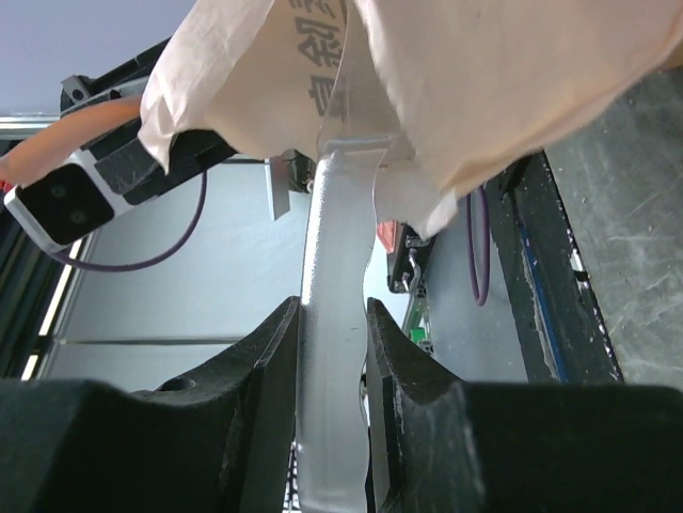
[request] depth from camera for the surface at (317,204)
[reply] 15.5 cm
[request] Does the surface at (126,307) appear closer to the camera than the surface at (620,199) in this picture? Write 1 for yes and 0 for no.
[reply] 0
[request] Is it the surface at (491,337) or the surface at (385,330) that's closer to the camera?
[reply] the surface at (385,330)
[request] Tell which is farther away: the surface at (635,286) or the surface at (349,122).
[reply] the surface at (635,286)
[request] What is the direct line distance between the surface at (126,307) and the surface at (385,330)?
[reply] 297.6 cm
